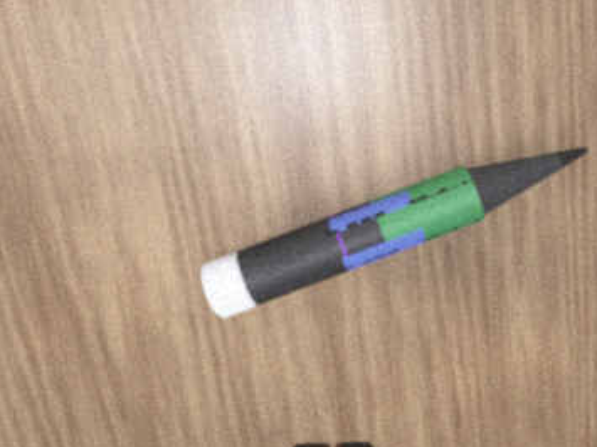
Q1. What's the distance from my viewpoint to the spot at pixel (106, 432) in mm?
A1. 237 mm

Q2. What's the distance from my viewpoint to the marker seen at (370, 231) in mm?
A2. 199 mm

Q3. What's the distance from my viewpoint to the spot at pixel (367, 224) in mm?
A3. 200 mm

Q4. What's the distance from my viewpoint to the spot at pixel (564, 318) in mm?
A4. 226 mm

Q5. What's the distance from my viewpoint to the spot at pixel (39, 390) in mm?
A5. 232 mm

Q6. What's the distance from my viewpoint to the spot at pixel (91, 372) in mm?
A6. 230 mm

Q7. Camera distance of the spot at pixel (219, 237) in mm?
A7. 217 mm

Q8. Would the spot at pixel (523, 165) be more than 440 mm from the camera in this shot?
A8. No

